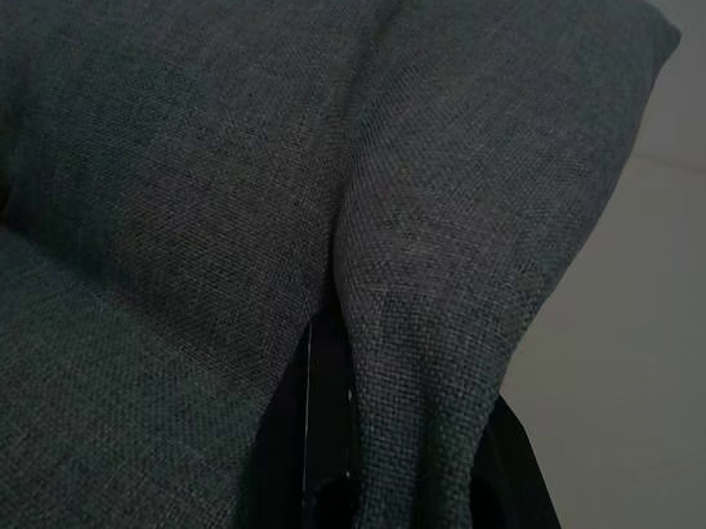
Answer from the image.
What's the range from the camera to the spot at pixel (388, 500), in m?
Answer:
0.069 m
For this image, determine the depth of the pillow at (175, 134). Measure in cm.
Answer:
11.0 cm
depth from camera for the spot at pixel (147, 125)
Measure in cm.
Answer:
11.2 cm
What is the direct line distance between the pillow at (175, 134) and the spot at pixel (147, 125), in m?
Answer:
0.008 m
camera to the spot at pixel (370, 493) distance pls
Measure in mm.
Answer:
69 mm
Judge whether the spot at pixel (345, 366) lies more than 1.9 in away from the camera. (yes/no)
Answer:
Yes
